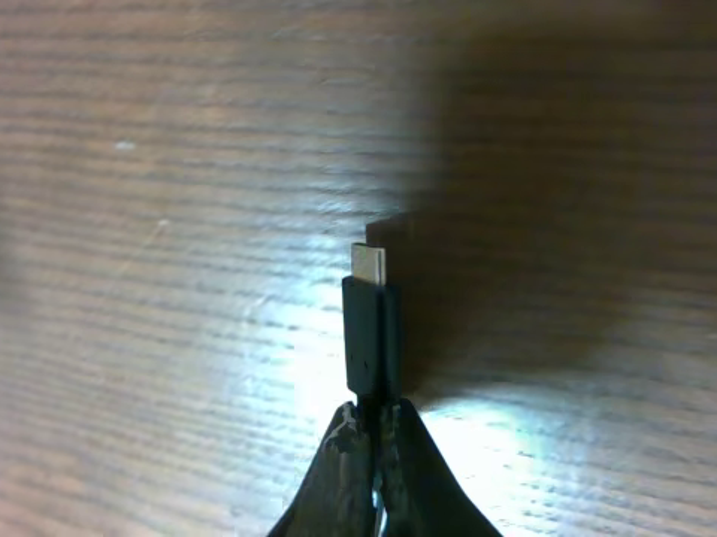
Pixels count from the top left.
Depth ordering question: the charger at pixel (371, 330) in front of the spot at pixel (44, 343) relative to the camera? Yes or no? yes
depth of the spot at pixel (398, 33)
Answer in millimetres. In this image, the depth of the spot at pixel (398, 33) is roughly 80 mm.
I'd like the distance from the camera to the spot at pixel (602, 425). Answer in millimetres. The spot at pixel (602, 425) is at a depth of 92 mm.
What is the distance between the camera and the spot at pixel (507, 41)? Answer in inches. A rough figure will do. The spot at pixel (507, 41) appears at a camera distance of 3 in.
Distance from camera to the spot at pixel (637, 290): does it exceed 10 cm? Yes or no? no
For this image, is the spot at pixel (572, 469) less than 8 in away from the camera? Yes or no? yes
